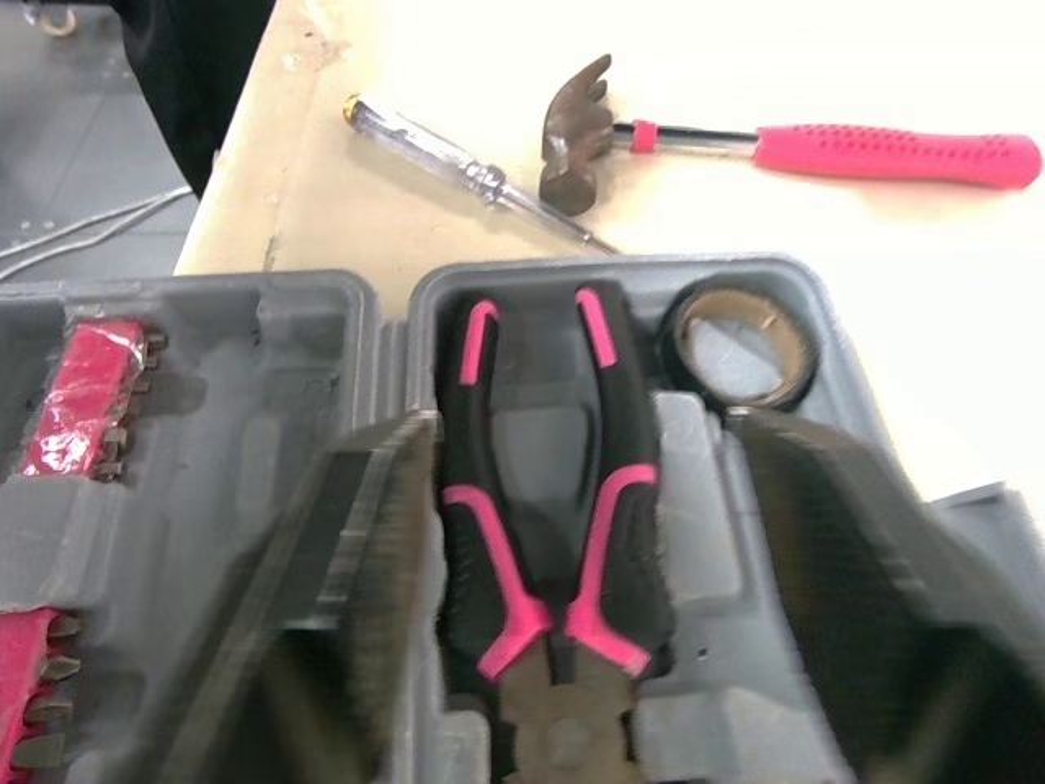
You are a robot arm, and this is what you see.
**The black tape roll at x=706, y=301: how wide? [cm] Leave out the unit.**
4.3

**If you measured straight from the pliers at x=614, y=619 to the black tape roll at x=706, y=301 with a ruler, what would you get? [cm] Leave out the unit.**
9.9

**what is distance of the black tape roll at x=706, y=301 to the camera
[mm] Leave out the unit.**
183

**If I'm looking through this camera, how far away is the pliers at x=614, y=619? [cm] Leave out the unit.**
12.0

